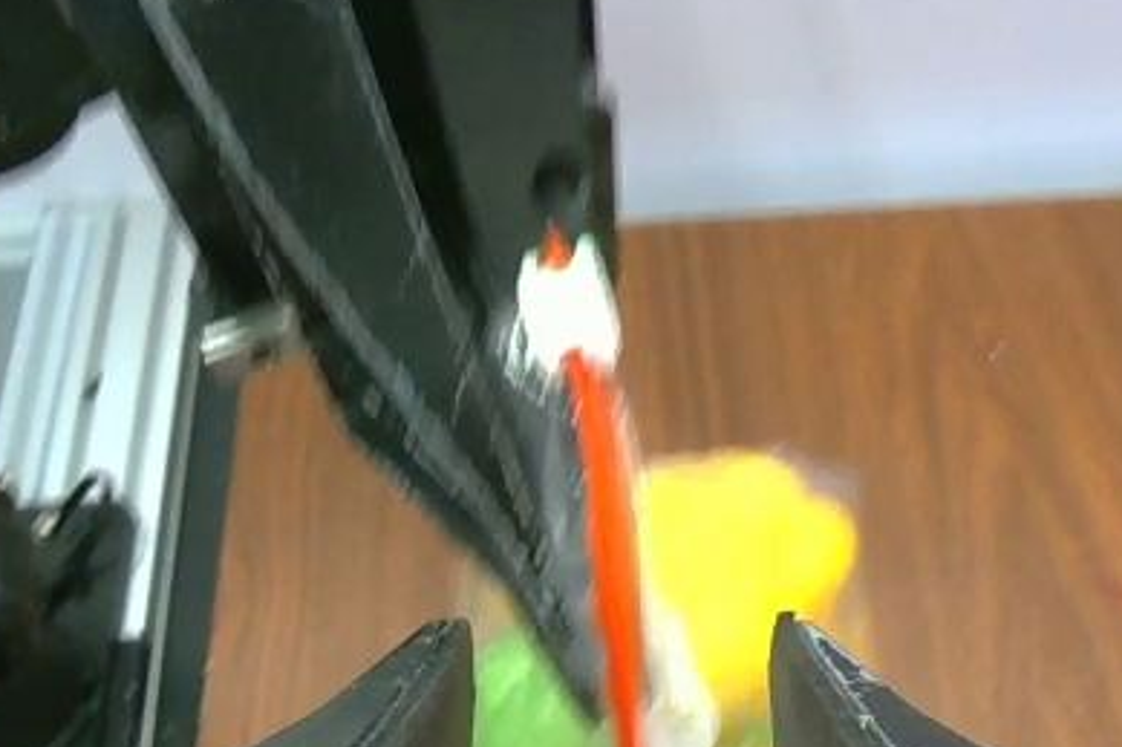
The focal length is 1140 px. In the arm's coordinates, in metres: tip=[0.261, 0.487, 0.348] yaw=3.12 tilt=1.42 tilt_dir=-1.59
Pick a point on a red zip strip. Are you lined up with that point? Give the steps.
Red zip strip: at (607, 517)
Where the gripper would land if lowered straight down: (621, 708)
Error right in the image: about -0.001 m
Error up in the image: about 0.021 m
Image right, in the arm's axes = (cos(yaw), sin(yaw)) = (cos(3.12), sin(3.12)) = (-1.000, 0.022)
Image up, in the arm's axes = (-sin(yaw), cos(yaw)) = (-0.022, -1.000)
Move = error right * image right + error up * image up = -0.001 * (-1.000, 0.022) + 0.021 * (-0.022, -1.000) = (0.001, -0.021) m
Target = tip + move = (0.261, 0.487) + (0.001, -0.021) = (0.262, 0.466) m
Distance to move = sqrt(0.001^2 + (-0.021)^2) = 0.021 m
Lined up (within 0.02 m)? 0.021 >= 0.02, so no
